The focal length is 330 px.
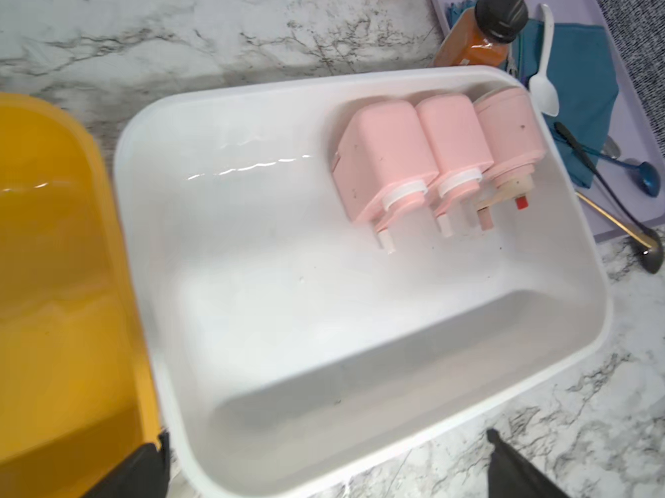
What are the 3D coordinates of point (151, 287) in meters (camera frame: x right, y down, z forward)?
(-0.104, 0.021, 0.185)

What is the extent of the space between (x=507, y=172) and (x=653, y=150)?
316 mm

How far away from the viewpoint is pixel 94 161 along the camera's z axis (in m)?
0.192

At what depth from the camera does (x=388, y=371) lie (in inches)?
11.10

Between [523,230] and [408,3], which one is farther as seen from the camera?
[408,3]

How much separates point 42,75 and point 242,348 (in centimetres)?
25.5

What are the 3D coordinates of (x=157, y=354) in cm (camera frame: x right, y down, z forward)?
(-9.5, 5.4, 17.4)

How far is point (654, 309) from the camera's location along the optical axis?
402mm

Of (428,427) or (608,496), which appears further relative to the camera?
(608,496)

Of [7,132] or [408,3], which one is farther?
[408,3]

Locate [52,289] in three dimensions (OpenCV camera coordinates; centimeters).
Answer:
(-19.7, 2.7, 22.4)

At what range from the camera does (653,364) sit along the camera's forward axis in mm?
381

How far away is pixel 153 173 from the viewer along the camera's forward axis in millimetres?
241

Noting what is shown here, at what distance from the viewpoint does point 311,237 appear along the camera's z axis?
0.290m

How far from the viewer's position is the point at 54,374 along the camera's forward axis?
0.212 metres

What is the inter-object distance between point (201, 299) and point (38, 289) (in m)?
0.109

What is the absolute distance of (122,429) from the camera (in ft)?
0.707

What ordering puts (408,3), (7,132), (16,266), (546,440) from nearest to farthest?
(7,132), (16,266), (546,440), (408,3)

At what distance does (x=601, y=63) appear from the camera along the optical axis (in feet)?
1.484

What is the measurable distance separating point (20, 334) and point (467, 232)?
14.76 inches

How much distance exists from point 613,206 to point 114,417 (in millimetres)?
544

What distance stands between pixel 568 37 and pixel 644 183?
198 millimetres

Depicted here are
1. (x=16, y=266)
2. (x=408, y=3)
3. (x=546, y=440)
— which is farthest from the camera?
(x=408, y=3)
